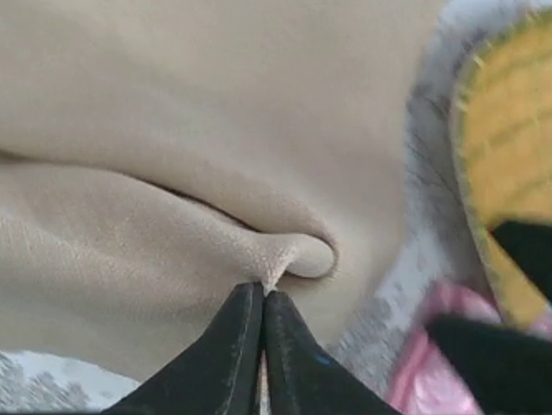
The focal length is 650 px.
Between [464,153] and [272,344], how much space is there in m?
0.324

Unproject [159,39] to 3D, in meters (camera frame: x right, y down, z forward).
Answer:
(-0.056, -0.082, 0.317)

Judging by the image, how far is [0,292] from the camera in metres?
0.282

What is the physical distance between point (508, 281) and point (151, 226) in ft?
0.858

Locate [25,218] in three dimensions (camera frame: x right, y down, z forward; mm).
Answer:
(-108, 5, 277)

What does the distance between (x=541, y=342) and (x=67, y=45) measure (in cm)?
23.0

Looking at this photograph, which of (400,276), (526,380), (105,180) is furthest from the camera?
(400,276)

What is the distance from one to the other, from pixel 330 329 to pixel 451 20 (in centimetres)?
21.2

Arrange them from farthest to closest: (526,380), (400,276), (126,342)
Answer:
1. (400,276)
2. (126,342)
3. (526,380)

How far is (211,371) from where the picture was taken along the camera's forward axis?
0.304 feet

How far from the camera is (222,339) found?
0.107 m

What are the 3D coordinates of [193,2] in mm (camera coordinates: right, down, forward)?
(-41, -101, 324)

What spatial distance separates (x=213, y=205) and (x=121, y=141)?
0.057 metres

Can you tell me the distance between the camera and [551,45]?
0.444m

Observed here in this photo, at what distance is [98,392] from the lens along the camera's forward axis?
0.323 m

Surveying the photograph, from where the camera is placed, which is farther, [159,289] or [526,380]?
[159,289]

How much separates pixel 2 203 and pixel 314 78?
182 millimetres

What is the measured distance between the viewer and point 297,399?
8.2 centimetres

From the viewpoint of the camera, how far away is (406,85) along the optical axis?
0.408 metres

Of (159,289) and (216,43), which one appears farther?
(216,43)

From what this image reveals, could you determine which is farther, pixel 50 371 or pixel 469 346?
pixel 50 371

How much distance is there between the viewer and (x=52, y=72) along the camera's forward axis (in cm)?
29.2

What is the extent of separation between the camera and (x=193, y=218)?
30.4 centimetres
